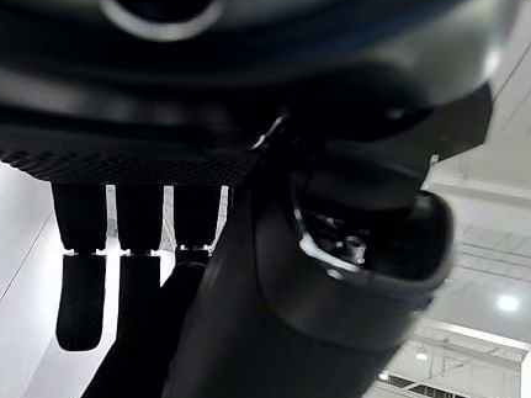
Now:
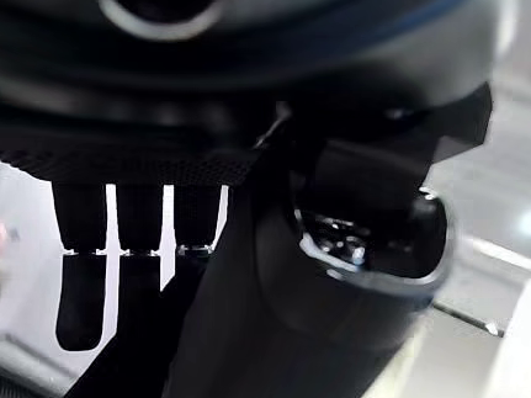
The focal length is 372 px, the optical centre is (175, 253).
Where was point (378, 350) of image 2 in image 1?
on the gripper
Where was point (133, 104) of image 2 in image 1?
on the gripper
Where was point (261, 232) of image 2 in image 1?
on the gripper
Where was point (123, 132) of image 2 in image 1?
on the gripper
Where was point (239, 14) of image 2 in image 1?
on the gripper
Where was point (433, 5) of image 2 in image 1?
on the gripper
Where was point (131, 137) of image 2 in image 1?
on the gripper
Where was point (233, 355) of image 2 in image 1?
on the gripper
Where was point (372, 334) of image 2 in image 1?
on the gripper
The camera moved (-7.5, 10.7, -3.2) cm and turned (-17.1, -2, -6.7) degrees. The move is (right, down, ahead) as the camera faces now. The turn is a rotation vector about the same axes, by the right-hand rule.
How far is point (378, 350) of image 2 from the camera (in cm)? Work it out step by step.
Match in image 1: it moves with the camera, so can't triangulate
Depth by eye ≈ 6.8 cm
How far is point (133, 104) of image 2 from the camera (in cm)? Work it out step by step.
Match in image 1: it moves with the camera, so can't triangulate
Depth by eye ≈ 6.2 cm
